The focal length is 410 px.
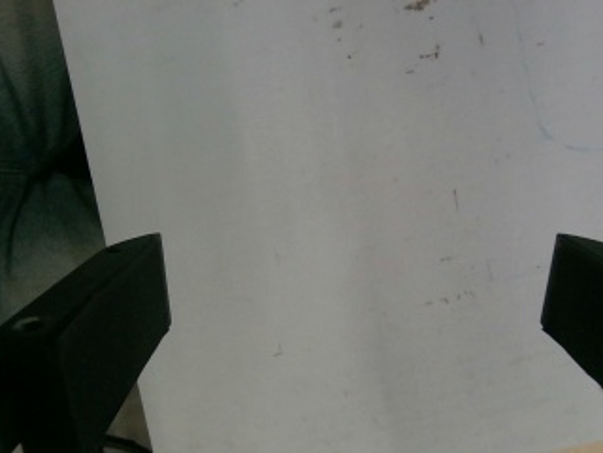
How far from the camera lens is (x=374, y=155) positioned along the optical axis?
274mm

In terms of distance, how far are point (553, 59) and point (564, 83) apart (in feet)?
0.059

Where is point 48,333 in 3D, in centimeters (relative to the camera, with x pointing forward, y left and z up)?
(6.0, 3.6, -1.5)

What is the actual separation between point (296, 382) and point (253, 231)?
108 millimetres

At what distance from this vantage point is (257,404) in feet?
0.929

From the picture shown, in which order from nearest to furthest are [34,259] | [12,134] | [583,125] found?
[583,125], [34,259], [12,134]

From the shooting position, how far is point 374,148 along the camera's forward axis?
0.273 metres

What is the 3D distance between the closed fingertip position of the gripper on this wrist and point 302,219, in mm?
167

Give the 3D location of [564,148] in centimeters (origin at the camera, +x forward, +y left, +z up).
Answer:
(26.6, -17.6, 5.2)

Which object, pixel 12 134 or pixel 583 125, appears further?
pixel 12 134

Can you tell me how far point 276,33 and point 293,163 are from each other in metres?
0.088

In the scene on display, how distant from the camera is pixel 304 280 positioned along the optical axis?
27.9cm

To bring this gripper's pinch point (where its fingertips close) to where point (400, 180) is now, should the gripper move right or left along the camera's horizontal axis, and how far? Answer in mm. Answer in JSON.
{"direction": "right", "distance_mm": 53}

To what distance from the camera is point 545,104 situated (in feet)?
0.872

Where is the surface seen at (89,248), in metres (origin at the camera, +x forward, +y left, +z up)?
(0.398, 0.202, -0.021)

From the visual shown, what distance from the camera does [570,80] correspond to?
10.40 inches

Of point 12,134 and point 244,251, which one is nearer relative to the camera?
point 244,251

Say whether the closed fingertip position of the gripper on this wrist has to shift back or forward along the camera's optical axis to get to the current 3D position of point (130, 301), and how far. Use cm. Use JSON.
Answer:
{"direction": "back", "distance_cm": 3.2}

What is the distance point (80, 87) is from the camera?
0.284 meters

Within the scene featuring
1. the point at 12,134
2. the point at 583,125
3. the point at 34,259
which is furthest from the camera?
the point at 12,134

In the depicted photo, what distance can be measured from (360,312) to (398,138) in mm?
120

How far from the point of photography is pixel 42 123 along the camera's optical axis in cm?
44.7

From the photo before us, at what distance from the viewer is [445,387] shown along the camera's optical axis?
10.86 inches

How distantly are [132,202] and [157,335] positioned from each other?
0.700 ft

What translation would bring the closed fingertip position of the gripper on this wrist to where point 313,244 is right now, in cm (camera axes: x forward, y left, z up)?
(16.6, 0.5, -0.6)

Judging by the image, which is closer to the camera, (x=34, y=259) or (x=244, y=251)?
(x=244, y=251)

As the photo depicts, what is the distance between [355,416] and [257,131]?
20.6 centimetres
